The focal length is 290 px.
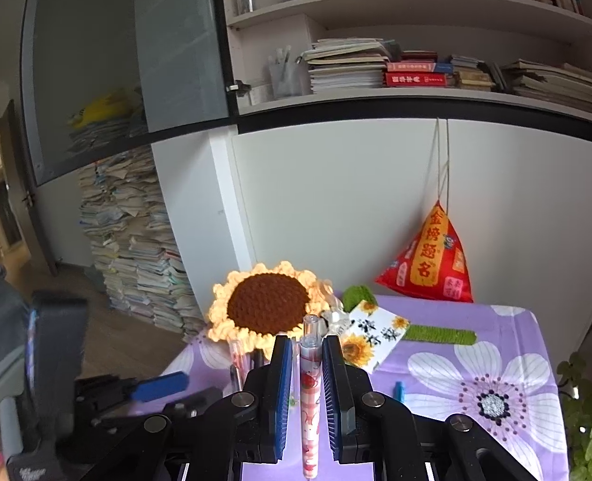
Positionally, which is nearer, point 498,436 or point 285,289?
point 498,436

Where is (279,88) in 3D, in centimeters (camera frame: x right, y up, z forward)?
(-4.3, 38.2, 65.3)

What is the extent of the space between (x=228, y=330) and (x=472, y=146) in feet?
1.932

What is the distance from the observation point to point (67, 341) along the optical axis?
0.101 m

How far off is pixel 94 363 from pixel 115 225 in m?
0.710

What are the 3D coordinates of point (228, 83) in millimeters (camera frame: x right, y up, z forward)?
(-174, 410, 657)

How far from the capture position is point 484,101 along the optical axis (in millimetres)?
468

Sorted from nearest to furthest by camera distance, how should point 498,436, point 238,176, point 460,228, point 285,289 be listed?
point 498,436 → point 285,289 → point 460,228 → point 238,176

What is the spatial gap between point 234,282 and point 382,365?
299mm

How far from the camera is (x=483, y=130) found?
48.4 centimetres

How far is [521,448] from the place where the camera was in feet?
0.610

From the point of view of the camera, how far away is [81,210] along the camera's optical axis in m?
1.251

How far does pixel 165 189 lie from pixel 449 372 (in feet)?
2.750

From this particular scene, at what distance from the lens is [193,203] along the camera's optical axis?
2.553 ft

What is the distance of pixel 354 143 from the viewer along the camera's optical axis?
61.1cm

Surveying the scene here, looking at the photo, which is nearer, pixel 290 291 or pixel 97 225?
pixel 290 291

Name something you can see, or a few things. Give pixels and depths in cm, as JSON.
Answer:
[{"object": "pink patterned pen", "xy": [310, 409], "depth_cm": 12.6}]

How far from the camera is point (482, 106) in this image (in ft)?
1.567
